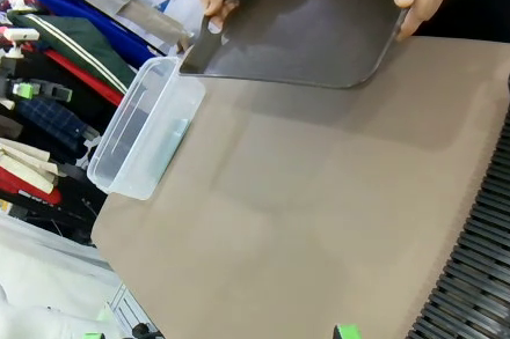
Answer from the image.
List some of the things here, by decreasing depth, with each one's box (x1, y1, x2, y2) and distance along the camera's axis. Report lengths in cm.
blue garment: [15, 97, 87, 148]; 176.2 cm
dark green jacket: [8, 12, 136, 94]; 160.3 cm
clear plastic bin: [88, 57, 205, 200]; 83.2 cm

